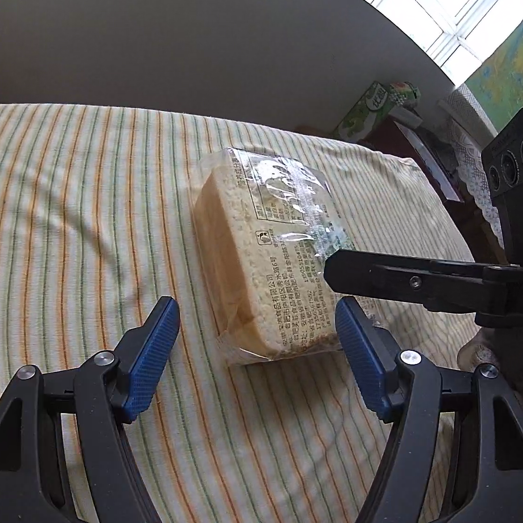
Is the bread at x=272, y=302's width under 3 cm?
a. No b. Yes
a. No

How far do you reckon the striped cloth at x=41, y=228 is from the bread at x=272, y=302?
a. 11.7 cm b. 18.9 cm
a. 11.7 cm

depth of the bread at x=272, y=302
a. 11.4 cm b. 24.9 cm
a. 11.4 cm

